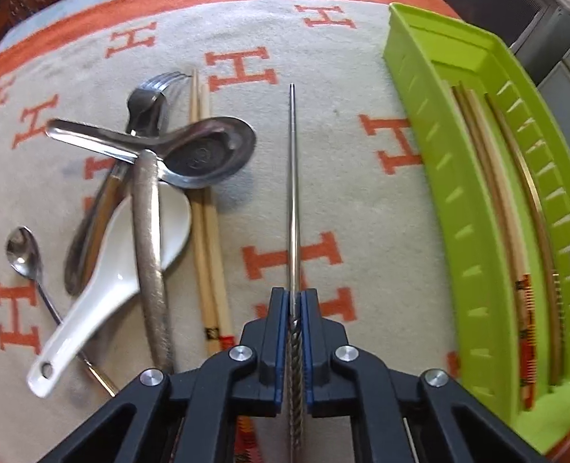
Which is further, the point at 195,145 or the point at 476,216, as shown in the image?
the point at 195,145

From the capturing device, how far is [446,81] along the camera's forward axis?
0.191m

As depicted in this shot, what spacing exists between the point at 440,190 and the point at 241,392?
142 millimetres

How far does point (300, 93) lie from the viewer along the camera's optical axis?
173mm

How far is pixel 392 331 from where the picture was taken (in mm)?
131

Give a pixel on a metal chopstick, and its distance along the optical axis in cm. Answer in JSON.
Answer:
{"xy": [292, 185], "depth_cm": 15.1}

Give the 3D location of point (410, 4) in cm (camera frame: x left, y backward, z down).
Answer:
(-14.5, -24.0, -26.4)

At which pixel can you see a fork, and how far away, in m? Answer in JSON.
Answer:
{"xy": [152, 95], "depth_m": 0.146}

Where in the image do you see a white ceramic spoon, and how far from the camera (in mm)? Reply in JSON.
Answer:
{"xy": [114, 289], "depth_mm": 118}

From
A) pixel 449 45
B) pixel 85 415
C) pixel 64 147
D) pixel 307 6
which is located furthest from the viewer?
pixel 307 6

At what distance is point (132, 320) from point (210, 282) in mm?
46

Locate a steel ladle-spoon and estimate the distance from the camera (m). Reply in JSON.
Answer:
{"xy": [204, 152], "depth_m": 0.137}

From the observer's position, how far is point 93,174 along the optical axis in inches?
5.74

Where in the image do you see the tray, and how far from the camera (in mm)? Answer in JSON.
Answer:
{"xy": [445, 185], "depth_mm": 140}

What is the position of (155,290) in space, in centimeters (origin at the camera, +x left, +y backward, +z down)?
(5.9, -12.1, 2.7)

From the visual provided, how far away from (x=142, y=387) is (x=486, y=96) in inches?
11.71

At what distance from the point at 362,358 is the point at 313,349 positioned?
0.015 m

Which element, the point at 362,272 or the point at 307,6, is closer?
the point at 362,272

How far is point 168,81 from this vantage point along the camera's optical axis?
0.532 feet

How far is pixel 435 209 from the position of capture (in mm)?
153

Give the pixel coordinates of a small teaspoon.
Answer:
(24, 251)

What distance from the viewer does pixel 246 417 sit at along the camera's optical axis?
0.365 feet

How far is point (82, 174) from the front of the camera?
0.477 feet
